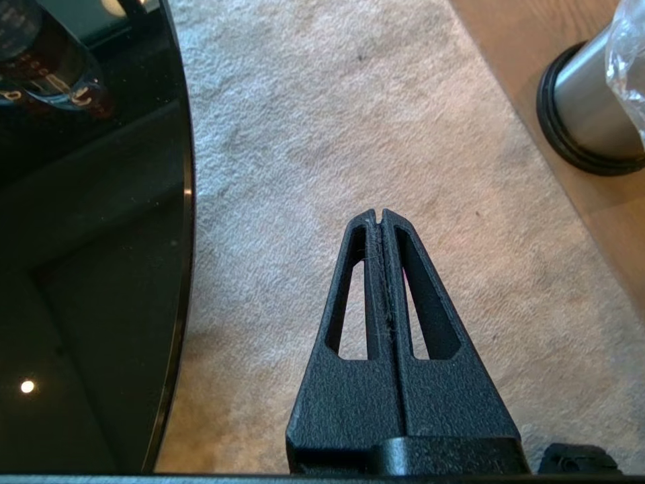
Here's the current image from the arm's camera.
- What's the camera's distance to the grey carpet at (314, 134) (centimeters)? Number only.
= 70.8
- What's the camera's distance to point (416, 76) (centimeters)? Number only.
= 72.1
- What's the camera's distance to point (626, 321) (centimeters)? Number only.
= 65.7
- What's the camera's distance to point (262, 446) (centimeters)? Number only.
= 64.3
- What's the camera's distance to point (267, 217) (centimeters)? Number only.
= 69.0
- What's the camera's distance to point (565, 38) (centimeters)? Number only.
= 73.7
